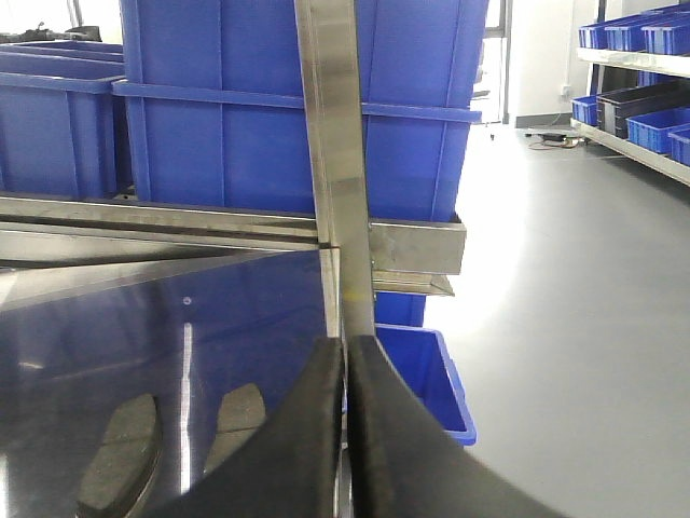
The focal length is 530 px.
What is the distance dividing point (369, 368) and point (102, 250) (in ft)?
2.241

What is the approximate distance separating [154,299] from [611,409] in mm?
1799

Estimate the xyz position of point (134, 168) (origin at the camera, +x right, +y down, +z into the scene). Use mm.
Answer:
(-291, -98, 735)

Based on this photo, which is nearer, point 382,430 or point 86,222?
point 382,430

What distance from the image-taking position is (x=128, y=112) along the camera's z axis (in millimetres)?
707

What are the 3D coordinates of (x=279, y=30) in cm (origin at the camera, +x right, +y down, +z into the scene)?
(-8.3, -26.2, 67.0)

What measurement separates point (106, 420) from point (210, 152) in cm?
42.9

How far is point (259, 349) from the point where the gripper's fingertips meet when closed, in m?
0.351

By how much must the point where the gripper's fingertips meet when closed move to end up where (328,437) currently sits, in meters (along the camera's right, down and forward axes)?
(-0.003, -0.001, -0.042)

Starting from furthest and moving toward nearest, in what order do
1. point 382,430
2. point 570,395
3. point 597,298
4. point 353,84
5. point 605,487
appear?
point 597,298, point 570,395, point 605,487, point 353,84, point 382,430

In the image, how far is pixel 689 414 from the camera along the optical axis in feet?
5.999

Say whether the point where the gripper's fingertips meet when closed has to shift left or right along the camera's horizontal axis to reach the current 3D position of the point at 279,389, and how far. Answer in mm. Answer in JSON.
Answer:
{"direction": "left", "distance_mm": 50}

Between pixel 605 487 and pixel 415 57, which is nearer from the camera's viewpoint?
pixel 415 57

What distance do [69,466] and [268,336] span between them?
185mm

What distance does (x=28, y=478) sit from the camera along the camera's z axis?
330 millimetres

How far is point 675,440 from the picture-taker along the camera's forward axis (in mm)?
1718

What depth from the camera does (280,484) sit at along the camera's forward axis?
0.064 meters

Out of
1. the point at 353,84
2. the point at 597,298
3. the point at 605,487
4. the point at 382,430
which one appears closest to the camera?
the point at 382,430

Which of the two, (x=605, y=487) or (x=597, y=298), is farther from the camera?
(x=597, y=298)

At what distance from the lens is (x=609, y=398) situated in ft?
6.302

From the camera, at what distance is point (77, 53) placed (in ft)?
3.293

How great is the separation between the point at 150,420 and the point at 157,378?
7.1cm

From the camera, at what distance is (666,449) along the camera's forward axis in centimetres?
168.4

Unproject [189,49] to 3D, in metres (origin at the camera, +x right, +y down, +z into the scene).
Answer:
(-0.199, -0.243, 0.680)

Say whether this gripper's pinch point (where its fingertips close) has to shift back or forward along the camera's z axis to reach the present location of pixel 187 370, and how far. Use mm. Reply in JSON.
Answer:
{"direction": "forward", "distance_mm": 313}

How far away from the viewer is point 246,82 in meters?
0.695

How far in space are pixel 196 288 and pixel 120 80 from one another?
0.327 metres
